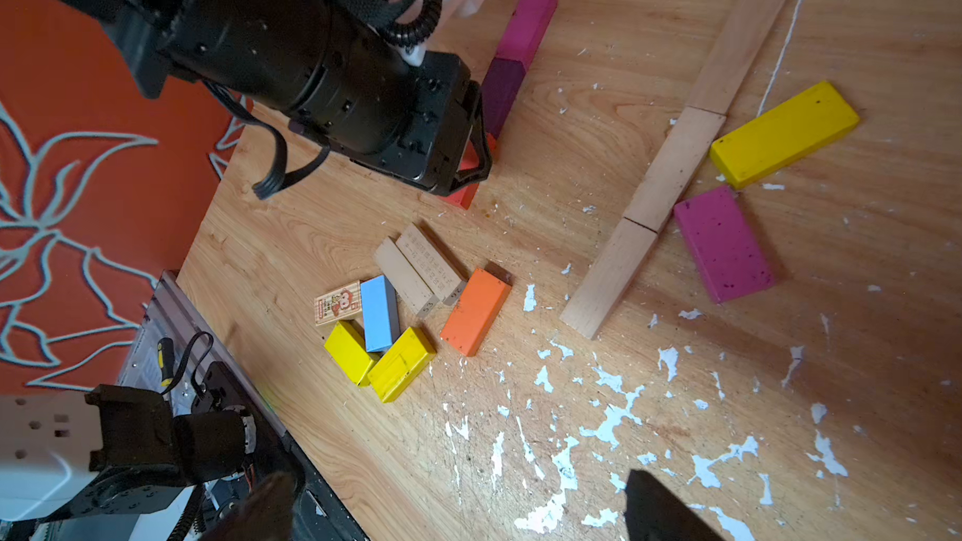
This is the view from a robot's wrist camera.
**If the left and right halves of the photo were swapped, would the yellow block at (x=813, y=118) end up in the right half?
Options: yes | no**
no

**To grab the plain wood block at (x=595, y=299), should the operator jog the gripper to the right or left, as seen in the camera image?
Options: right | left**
right

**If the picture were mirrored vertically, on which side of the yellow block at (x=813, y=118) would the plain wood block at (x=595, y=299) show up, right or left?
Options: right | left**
left

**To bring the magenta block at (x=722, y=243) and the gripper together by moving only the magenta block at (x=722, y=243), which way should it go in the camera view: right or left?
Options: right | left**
left

